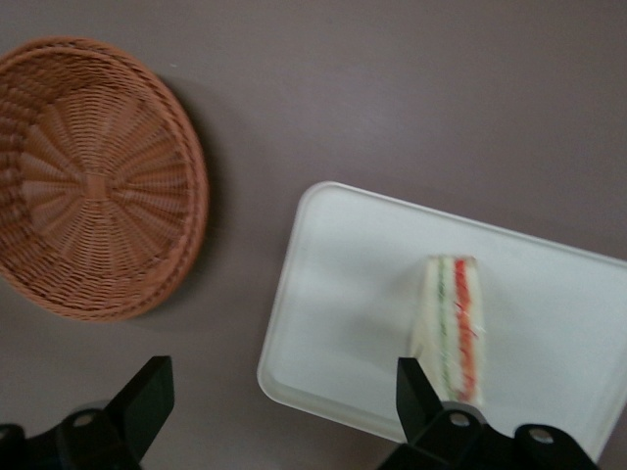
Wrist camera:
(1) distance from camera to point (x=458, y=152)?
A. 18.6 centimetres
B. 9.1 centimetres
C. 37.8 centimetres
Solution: C
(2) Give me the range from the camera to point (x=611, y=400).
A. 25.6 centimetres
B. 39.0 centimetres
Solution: B
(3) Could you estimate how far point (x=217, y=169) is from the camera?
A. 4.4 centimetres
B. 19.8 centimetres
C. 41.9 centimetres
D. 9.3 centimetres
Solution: C
